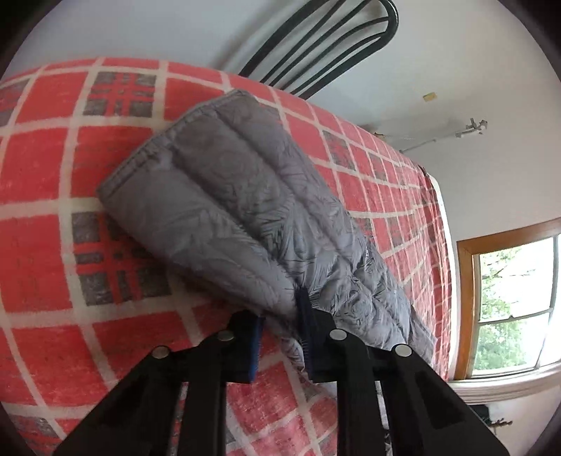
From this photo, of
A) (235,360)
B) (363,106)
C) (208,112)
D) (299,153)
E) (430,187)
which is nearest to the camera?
(235,360)

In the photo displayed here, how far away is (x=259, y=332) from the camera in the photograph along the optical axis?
3.20 inches

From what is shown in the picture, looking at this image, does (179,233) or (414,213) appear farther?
(414,213)

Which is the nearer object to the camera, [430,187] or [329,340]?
[329,340]

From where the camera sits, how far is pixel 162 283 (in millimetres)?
76

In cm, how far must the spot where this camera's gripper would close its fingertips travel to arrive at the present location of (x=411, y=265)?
22.5

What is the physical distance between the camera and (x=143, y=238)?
68mm

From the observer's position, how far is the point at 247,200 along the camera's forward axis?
91 mm

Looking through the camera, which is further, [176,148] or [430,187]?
[430,187]

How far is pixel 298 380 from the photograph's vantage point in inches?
4.15

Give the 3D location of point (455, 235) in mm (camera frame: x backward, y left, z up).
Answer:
(-1339, -1442, 27)

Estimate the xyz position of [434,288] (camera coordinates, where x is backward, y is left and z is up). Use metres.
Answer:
(-0.354, -0.322, -0.103)

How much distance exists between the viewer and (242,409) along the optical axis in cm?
8.0

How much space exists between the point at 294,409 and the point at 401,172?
37.5 centimetres

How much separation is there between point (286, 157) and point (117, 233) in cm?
8.8

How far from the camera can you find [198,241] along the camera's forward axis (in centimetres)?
7.3

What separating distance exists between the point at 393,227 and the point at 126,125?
10.48 inches

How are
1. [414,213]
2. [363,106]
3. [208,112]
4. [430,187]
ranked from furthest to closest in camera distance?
[363,106], [430,187], [414,213], [208,112]

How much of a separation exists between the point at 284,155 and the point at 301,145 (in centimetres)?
5.1

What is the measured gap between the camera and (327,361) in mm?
62

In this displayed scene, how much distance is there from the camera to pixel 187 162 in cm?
7.7

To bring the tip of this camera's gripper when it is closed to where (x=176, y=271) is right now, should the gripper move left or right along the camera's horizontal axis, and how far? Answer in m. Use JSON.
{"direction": "left", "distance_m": 0.040}

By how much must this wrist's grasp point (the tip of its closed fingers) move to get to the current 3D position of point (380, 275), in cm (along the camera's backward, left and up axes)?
(-3.0, -8.2, 0.5)

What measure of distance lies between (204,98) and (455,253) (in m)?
1.971

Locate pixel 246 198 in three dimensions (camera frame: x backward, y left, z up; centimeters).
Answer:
(-9.0, 1.4, 1.7)

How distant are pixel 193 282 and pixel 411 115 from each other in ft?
5.395

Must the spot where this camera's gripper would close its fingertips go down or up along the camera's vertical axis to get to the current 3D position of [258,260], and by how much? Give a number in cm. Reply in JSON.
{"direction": "up", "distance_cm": 2.6}
